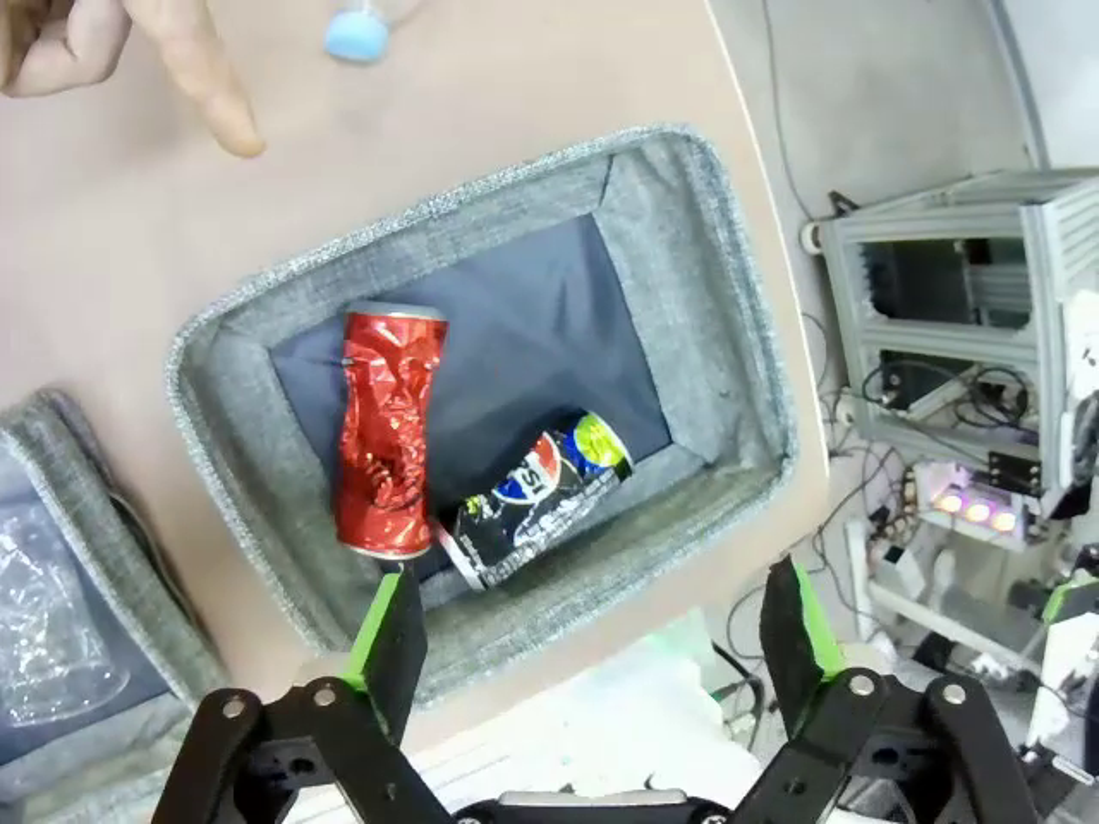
open gripper how much for the dark printed can at 536,498? Round it.
0.05 m
Q: distance between the crushed red can at 388,454 and the dark printed can at 536,498? Round it.
0.08 m
Along the viewing direction, how far away is the dark printed can at 536,498? Round it.
0.33 m
What would the dark printed can at 536,498 measure tip to tip? Round it.
0.11 m
